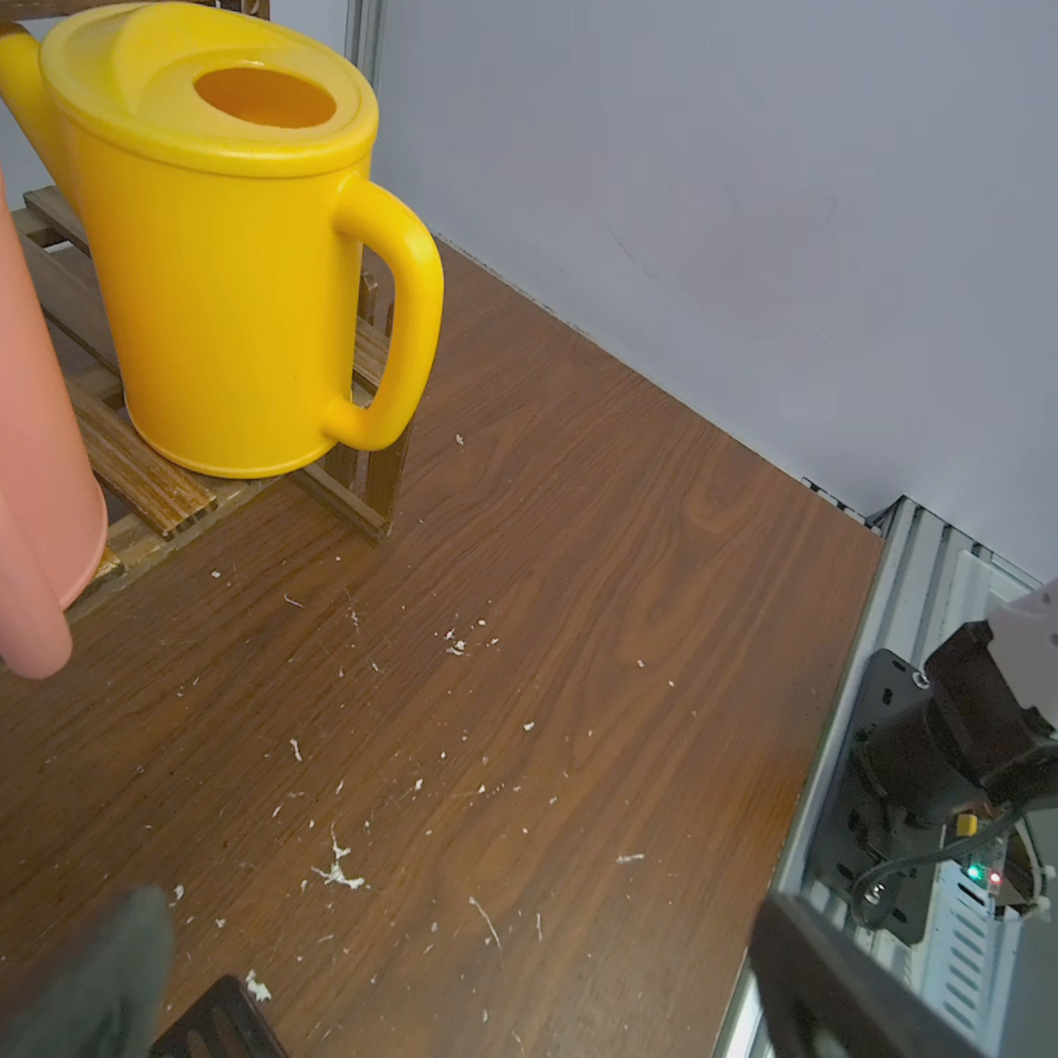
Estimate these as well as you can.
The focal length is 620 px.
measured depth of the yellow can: 18 centimeters
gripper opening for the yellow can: 10 centimeters
